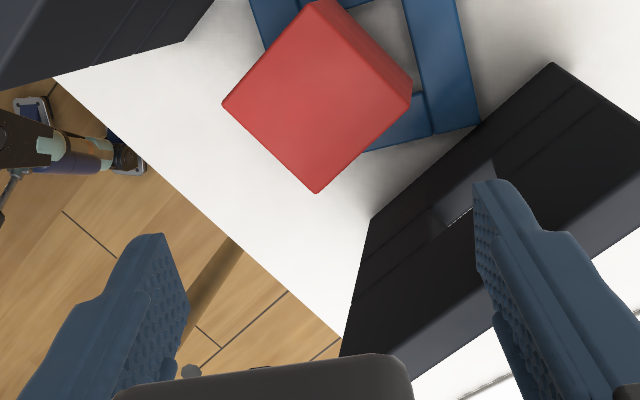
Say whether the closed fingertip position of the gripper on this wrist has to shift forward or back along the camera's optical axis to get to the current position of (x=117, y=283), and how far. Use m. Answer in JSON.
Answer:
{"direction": "back", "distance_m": 0.024}

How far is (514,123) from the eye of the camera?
24.6 cm

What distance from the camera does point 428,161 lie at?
30.4 cm

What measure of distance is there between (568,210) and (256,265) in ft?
3.467

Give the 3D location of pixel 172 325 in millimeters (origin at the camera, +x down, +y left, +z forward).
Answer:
(34, 40, 149)

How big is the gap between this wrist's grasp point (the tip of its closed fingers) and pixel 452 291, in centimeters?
4.6

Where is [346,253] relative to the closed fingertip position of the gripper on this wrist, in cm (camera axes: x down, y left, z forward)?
(1.9, -1.6, 17.8)

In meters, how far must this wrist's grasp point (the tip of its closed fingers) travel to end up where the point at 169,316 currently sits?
0.046

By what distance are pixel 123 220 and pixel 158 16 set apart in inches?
40.71

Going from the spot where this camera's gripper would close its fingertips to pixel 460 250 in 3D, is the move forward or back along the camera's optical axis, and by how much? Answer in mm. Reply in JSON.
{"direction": "forward", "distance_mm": 33}

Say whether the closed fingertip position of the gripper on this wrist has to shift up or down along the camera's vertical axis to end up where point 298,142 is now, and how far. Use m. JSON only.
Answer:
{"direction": "up", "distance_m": 0.039}

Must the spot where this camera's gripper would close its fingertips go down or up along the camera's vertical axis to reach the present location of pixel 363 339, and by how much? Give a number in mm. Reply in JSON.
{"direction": "down", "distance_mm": 37}

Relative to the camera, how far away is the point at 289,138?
242 millimetres

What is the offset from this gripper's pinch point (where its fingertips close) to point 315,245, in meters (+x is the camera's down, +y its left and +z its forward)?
(0.014, 0.004, 0.180)

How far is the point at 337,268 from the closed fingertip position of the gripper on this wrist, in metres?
0.186

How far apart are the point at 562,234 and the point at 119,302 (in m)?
0.101

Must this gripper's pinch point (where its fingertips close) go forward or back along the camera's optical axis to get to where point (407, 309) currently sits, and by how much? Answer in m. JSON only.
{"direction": "forward", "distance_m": 0.031}

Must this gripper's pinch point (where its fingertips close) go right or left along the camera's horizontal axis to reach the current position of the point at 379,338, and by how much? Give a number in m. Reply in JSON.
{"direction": "right", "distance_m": 0.020}

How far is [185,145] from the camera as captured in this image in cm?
32.7

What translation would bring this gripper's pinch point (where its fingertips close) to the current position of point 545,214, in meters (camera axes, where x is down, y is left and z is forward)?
(-0.010, -0.066, 0.005)
